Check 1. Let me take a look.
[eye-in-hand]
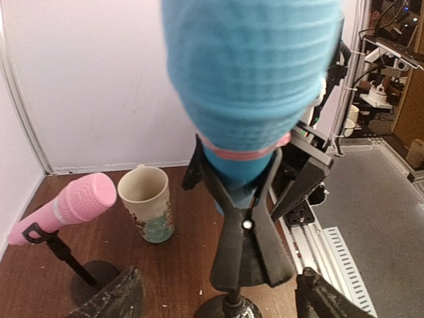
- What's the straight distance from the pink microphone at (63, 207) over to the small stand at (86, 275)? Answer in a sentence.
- They're about 204 millimetres apart.
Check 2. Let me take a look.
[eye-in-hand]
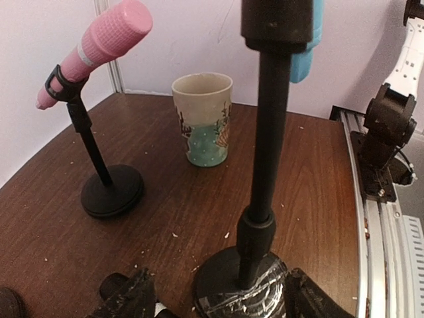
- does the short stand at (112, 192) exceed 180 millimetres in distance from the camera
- yes
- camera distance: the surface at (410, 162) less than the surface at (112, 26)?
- no
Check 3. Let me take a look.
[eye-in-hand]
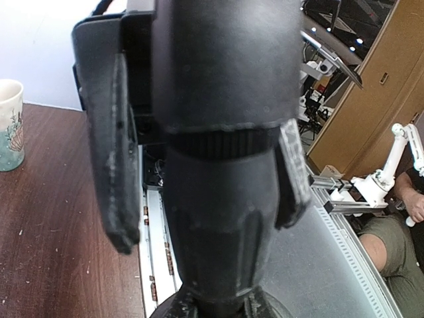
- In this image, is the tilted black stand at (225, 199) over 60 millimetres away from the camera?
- no
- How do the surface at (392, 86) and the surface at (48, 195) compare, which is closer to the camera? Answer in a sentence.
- The surface at (48, 195) is closest.
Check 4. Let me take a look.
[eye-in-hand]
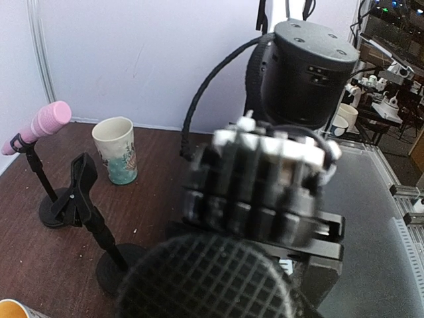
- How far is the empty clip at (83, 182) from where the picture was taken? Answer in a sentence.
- Its depth is about 204 millimetres.
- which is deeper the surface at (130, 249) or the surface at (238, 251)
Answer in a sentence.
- The surface at (130, 249) is further away.
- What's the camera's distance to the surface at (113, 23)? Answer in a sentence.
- It's roughly 534 millimetres from the lens.
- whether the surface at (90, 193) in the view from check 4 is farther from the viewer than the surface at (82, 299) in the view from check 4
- yes
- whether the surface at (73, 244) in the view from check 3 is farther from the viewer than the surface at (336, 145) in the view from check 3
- no
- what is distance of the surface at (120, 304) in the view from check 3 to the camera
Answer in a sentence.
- It's about 224 millimetres away.
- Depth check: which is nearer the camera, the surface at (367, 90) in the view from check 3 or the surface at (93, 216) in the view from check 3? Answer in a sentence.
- I'd say the surface at (93, 216) in the view from check 3.
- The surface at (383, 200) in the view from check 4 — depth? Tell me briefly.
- 519 millimetres.
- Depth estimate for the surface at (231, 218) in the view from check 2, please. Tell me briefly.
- Somewhere near 302 millimetres.
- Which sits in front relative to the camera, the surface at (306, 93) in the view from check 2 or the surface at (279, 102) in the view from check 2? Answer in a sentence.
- It looks like the surface at (279, 102) in the view from check 2 is nearer.
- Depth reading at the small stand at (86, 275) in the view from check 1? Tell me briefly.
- Maybe 308 millimetres.
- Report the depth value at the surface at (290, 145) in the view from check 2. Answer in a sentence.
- I'd say 420 millimetres.
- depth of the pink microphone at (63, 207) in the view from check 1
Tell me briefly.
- 185 millimetres, roughly.
